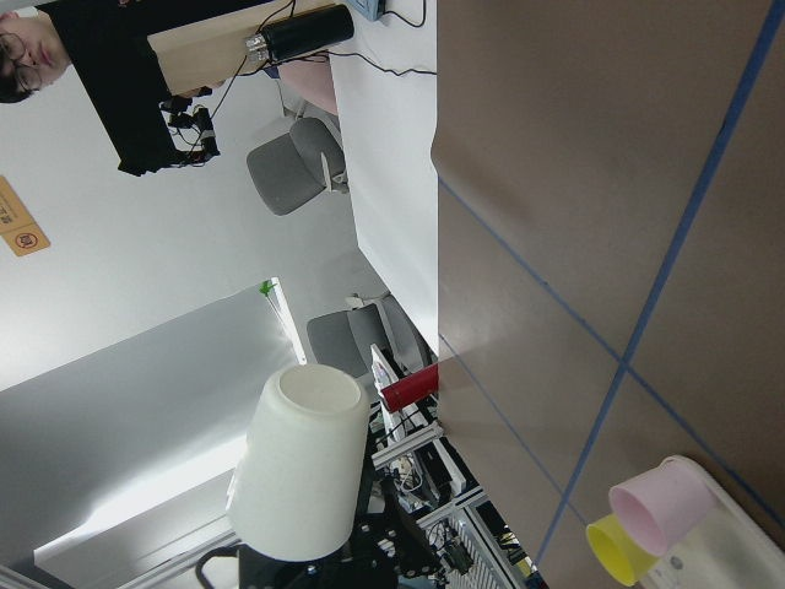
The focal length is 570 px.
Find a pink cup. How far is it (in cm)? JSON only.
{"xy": [660, 503], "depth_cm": 55.4}
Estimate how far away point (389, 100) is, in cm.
118.7
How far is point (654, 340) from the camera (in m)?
0.573
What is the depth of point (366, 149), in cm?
143.5
